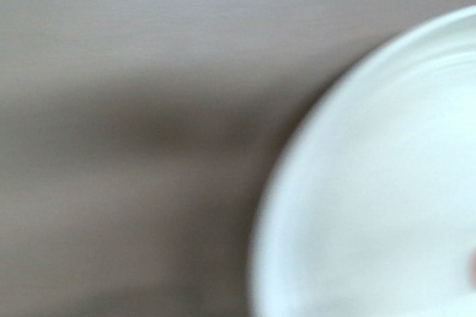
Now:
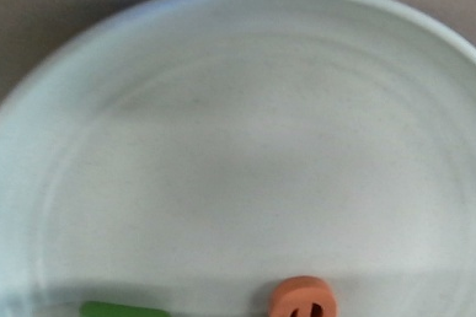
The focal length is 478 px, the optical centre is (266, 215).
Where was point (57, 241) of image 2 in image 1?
[303, 251]
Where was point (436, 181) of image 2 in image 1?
out of view
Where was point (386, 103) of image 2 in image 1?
out of view
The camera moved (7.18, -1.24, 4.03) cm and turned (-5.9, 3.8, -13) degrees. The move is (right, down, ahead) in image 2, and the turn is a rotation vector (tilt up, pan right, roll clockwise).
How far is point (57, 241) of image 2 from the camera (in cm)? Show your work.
In image 1: (303, 251)
Lens distortion: small
With the camera's turn undone = (303, 251) rotated by (5.9, -3.8, 13) degrees = (268, 206)
Parallax in x = 268 - 57 = 211 px
Pixels from centre = 268 - 266 = 2 px
Depth = (focal length * move right - pixels from centre * move ahead) / parallax = (478 * 7.18 - 2 * 4.03) / 211 = (3432.04 - 8.06) / 211 = 3423.98 / 211 = 16.2 cm
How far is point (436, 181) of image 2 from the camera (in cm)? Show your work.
In image 1: out of view, so can't triangulate
Estimated depth: about 16.8 cm
